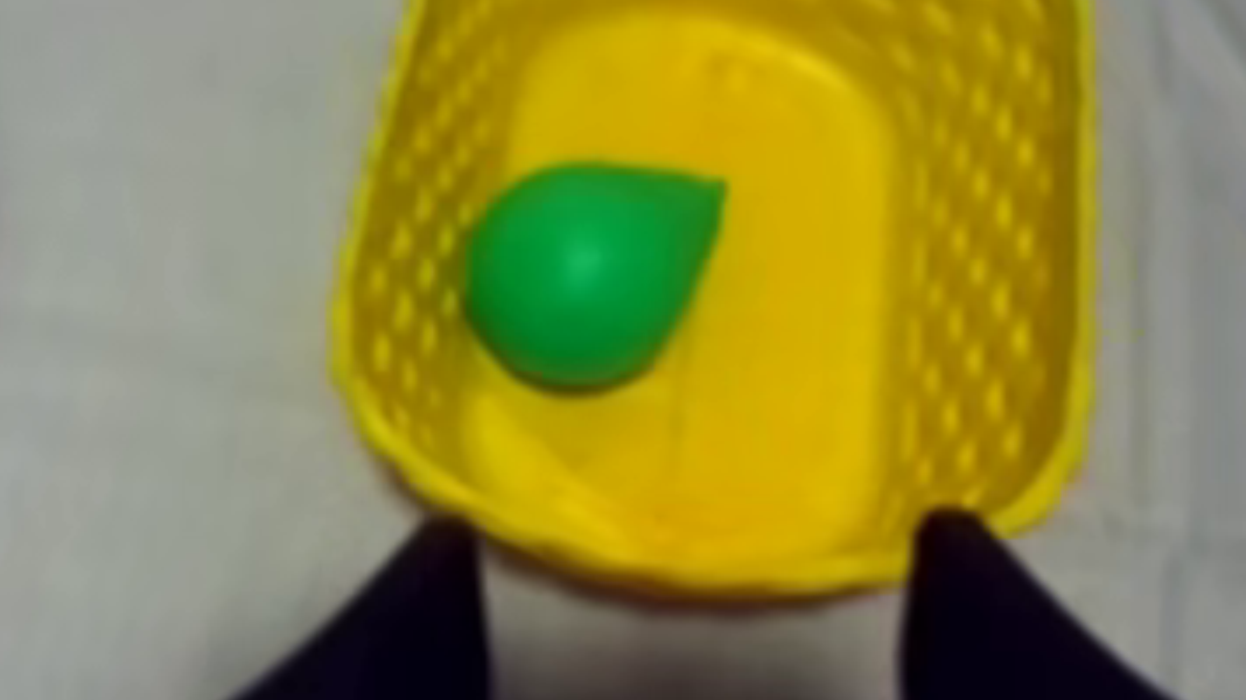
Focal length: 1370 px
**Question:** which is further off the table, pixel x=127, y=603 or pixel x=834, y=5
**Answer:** pixel x=834, y=5

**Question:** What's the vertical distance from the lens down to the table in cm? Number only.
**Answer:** 38.7

